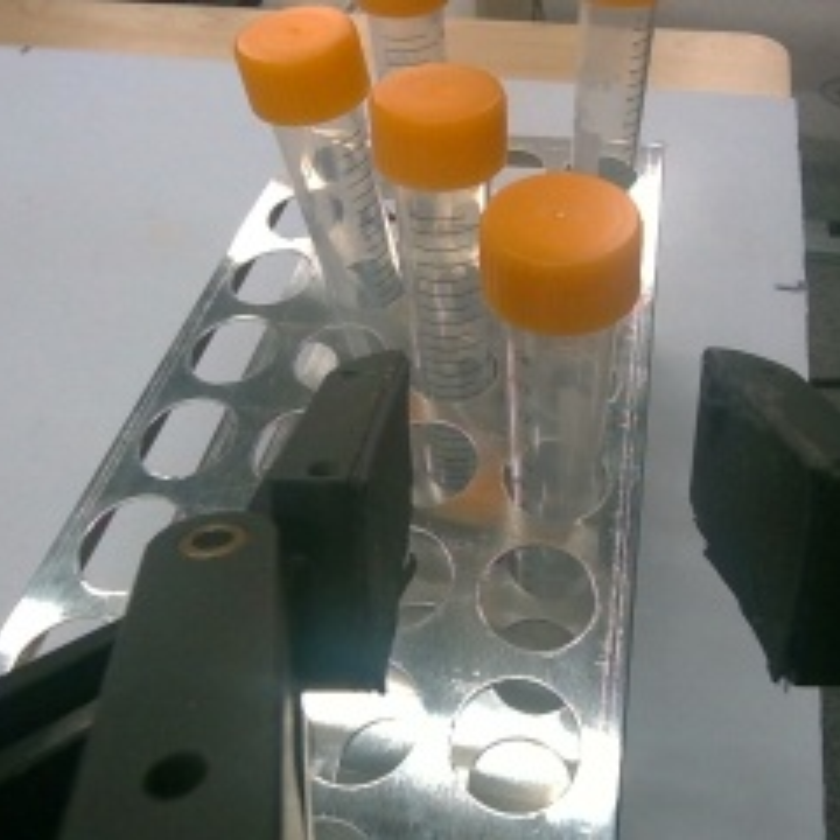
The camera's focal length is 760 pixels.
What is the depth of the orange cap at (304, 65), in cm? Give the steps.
Real size ≈ 1.9 cm
Endpoints: (245, 80), (357, 52)
Size in the image = √((357 - 245)² + (80 - 52)²) = 115 px
Depth = focal length · real size / size in the image = 760 · 1.9 / 115 = 12.6 cm
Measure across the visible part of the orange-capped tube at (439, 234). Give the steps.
Real size ≈ 6.0 cm
Endpoints: (439, 64), (439, 397)
Size in the image = 397 - 64 = 333 px
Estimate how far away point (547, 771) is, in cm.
10.7
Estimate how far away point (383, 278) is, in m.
0.164
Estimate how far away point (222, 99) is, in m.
0.368
